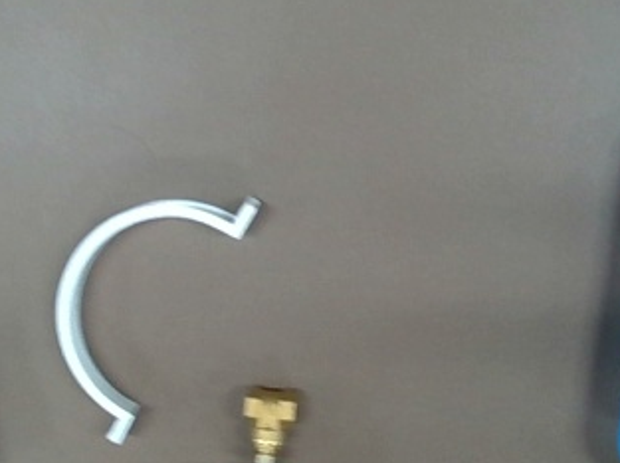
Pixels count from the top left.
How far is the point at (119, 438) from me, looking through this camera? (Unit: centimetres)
Measured from the camera, the point at (119, 438) is 53.7cm away.
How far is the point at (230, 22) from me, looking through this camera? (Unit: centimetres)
Measured from the camera, the point at (230, 22) is 52.4cm away.
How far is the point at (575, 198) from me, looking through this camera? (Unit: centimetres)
Measured from the camera, the point at (575, 198) is 54.2cm away.
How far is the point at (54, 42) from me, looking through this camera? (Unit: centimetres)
Measured from the camera, the point at (54, 42) is 52.4cm away.
